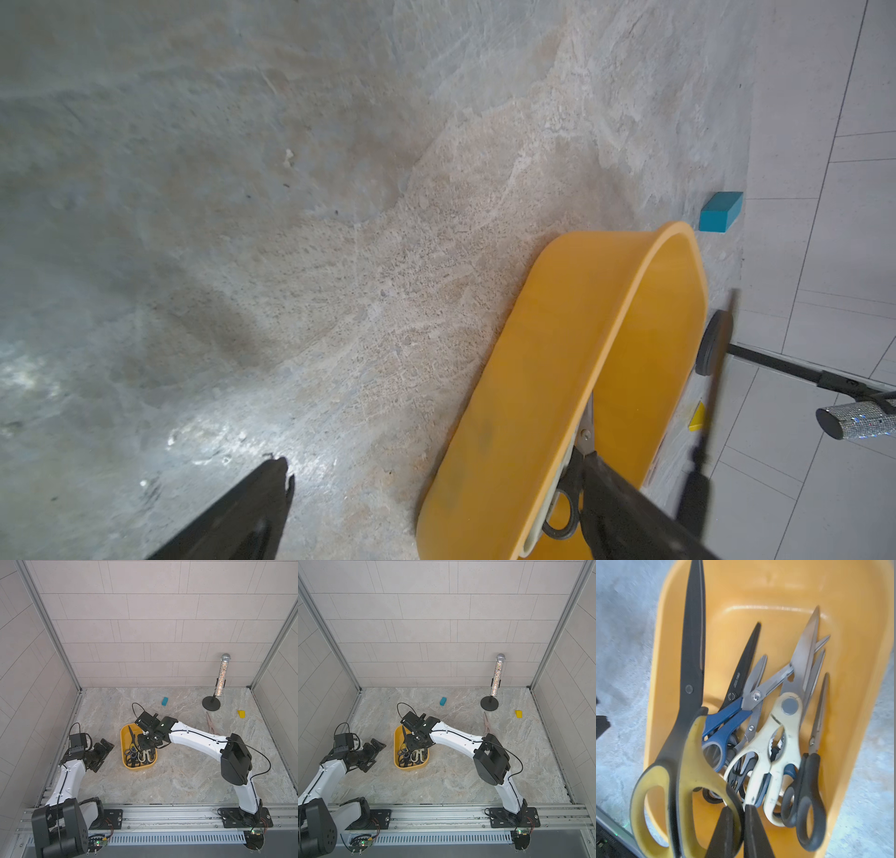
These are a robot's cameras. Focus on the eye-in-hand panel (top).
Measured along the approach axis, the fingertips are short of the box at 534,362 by 2.5 in.
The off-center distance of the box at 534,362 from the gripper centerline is 1.9 in to the right.
